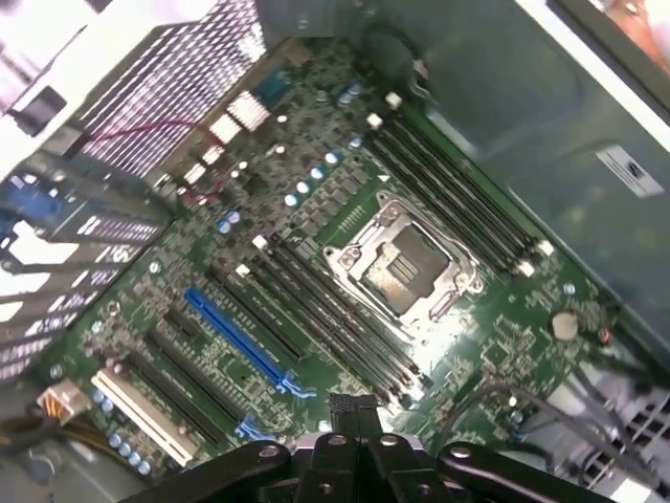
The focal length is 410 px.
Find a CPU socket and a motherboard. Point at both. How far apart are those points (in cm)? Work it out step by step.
CPU socket: pixel (401, 266), depth ~ 29.8 cm
Motherboard: pixel (354, 261), depth ~ 29.3 cm
Offset across the image ~ 3.4 cm
Depth offset = 29.8 - 29.3 = 0.5 cm
Straight-line distance = sqrt(offset across the image**2 + depth offset**2) = sqrt(3.4**2 + 0.5**2) = 3.4 cm
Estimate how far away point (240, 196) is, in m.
0.296
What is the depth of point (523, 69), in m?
0.193
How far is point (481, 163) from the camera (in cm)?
29.9
